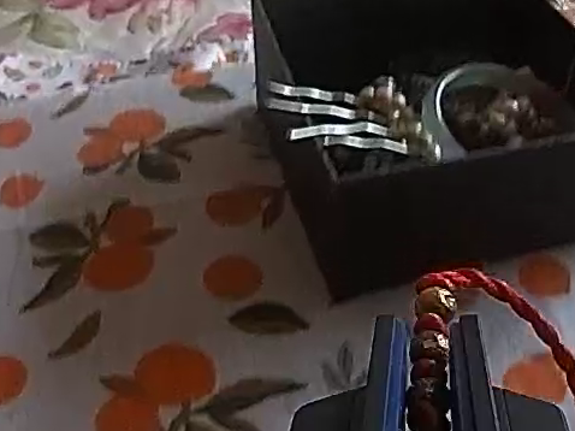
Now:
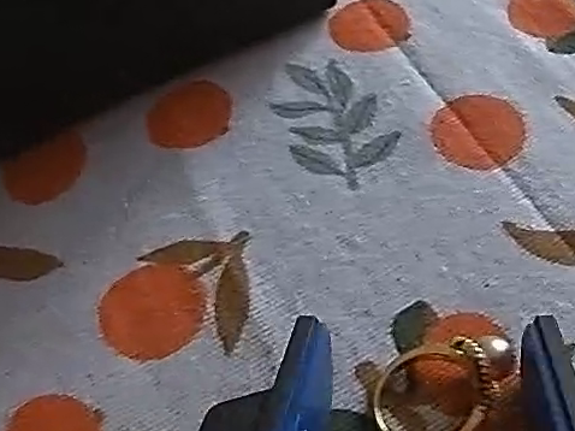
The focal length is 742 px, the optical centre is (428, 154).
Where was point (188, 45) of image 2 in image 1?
[550, 234]
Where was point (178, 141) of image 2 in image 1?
[540, 291]
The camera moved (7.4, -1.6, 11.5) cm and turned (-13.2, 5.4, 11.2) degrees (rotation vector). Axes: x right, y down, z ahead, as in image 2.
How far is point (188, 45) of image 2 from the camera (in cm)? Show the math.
Match in image 1: (550, 234)
Lens distortion: too large to triangulate
Depth ≈ 16.5 cm
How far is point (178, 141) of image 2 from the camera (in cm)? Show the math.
Match in image 1: (540, 291)
Lens distortion: too large to triangulate
Depth ≈ 16.0 cm
